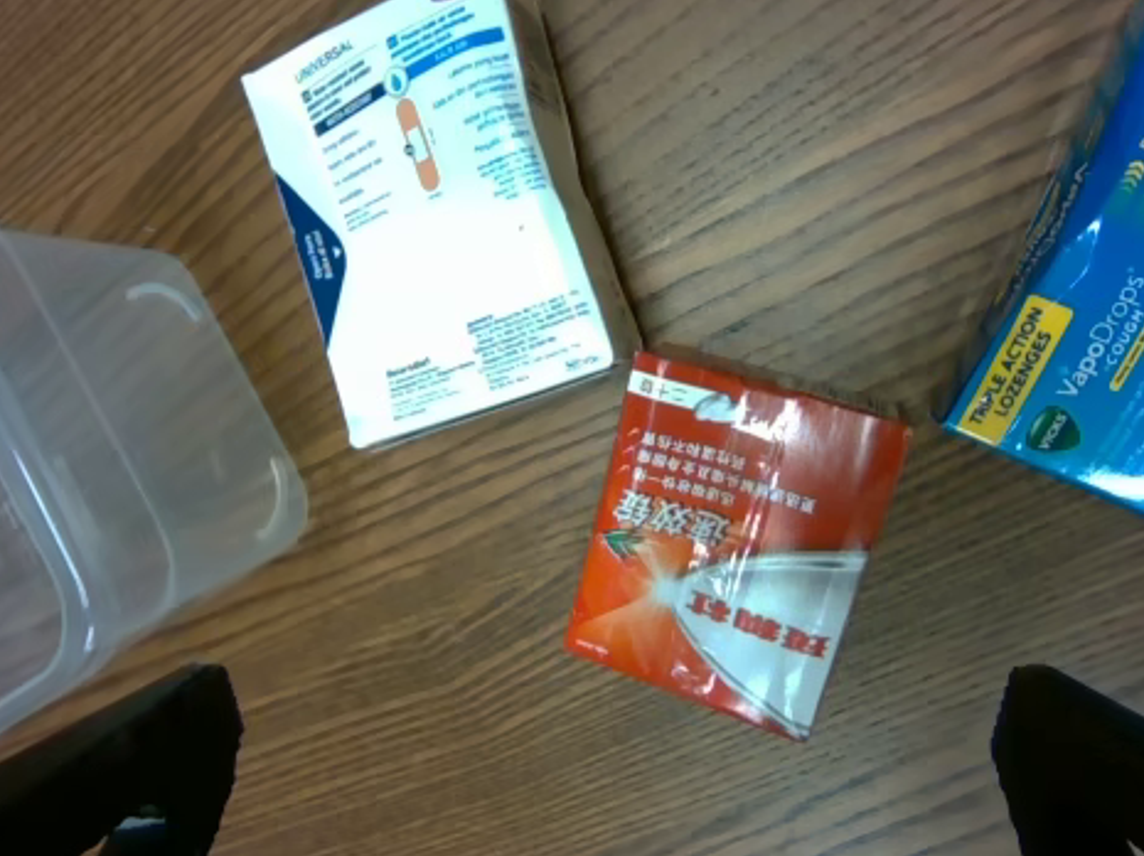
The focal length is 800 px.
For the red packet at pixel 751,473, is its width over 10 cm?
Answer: No
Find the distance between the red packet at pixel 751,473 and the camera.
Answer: The depth is 0.200 m.
